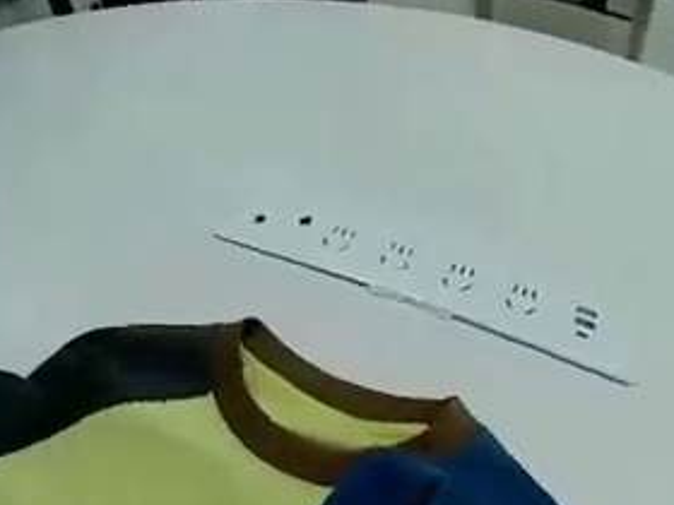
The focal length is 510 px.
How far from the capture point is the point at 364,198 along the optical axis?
0.376 meters

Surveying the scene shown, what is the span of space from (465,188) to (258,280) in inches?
6.85

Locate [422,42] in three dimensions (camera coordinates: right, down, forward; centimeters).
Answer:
(11.2, -27.9, 61.8)

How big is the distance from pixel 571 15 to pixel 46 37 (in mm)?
3466

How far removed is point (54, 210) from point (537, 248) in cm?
39.5

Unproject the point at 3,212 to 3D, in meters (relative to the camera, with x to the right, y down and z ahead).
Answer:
(-0.317, -0.052, 0.412)

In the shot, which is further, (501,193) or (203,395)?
(501,193)

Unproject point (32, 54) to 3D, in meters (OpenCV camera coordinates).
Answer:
(-0.592, -0.431, 0.835)

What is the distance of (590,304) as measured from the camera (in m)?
0.294

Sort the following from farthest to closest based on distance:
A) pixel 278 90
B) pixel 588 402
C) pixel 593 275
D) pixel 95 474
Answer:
pixel 278 90 > pixel 593 275 > pixel 588 402 > pixel 95 474

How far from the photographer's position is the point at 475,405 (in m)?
0.248

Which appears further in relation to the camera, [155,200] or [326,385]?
[155,200]

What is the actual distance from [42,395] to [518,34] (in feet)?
2.344

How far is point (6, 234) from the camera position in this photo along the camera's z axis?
0.385 m

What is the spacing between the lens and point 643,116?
0.489 meters

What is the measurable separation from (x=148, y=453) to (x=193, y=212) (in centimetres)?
19.9

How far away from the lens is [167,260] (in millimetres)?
339

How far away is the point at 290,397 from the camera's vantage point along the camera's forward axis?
0.823 ft

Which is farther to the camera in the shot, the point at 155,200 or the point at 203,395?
the point at 155,200

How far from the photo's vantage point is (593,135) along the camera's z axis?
449 mm

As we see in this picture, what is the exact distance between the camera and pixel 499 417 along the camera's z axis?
24.2 cm

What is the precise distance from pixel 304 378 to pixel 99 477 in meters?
0.120

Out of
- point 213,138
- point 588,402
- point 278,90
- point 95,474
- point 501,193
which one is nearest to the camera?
point 95,474
